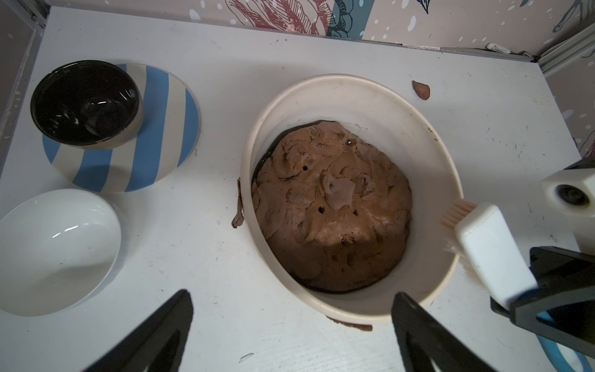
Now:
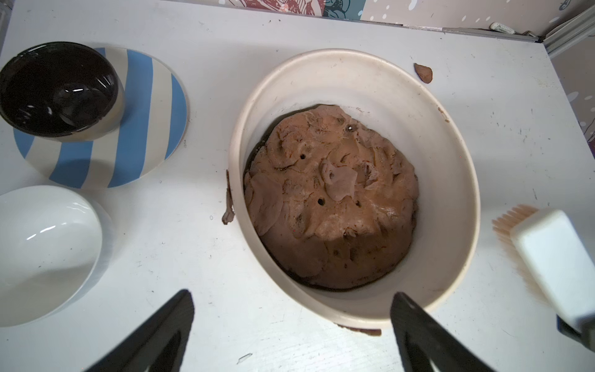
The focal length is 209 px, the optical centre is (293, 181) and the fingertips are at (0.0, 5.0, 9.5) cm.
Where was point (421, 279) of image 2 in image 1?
[411, 283]
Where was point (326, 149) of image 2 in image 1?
[327, 162]
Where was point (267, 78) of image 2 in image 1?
[275, 100]
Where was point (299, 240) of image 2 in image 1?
[300, 245]
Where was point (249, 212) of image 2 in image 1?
[257, 217]
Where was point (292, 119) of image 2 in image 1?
[296, 133]
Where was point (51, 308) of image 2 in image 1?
[74, 301]
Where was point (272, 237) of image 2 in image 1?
[275, 241]
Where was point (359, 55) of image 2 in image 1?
[357, 80]
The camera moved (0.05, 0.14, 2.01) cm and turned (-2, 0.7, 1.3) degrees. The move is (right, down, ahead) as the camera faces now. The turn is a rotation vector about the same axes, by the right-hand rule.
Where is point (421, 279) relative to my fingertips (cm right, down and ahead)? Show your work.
In image 1: (411, 283)
Lens distortion: small
Corrected for the turn = (411, 283) rotated by (2, -0.7, -1.3) degrees = (408, 271)
Parallax in x = 408 − 421 = -13 px
Pixels from centre = 408 − 293 = 115 px
Depth = (focal length × move right − pixels from centre × move ahead) / parallax = (209 × 0.05 − 115 × 2.01) / (-13) = (10.45 − 231.15) / (-13) = -220.7 / (-13) = 17.0 cm
Right of the camera ≈ 10.4 cm
Down from the camera ≈ 7.4 cm
From the fingertips = (right, down, depth) − fingertips = (10.4, 7.4, 17.0) − (0.0, 5.0, 9.5) = (10.4, 2.4, 7.5) cm
Would closing now pinch that exact spot? no
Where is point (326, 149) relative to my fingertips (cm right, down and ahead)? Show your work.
In image 1: (327, 162)
Lens distortion: small
Corrected for the turn = (327, 162) rotated by (2, -0.7, -1.3) degrees = (324, 154)
Parallax in y = 154 − 149 = 5 px, too small to triangulate
Depth by eye ≈ 22.2 cm
Right of the camera ≈ 3.5 cm
Down from the camera ≈ -3.2 cm
From the fingertips = (right, down, depth) − fingertips = (3.5, -3.2, 22.2) − (0.0, 5.0, 9.5) = (3.5, -8.2, 12.7) cm
Would closing now pinch that exact spot? no
